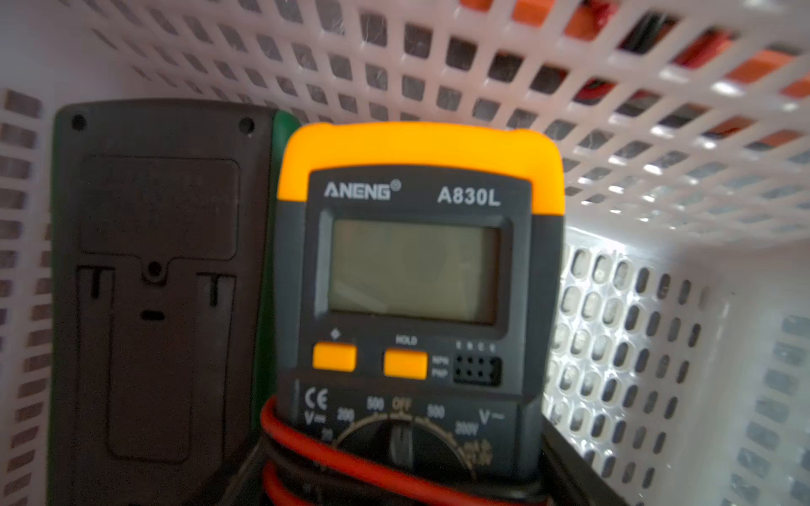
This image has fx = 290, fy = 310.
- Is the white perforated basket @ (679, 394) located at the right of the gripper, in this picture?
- yes
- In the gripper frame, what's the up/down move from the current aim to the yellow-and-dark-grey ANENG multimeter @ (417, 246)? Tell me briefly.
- Move 5.7 cm up.
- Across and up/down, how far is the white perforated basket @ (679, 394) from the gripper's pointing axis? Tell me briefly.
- Go 12.5 cm right and 2.4 cm down.
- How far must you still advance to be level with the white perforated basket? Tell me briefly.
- Around 2.4 cm forward.
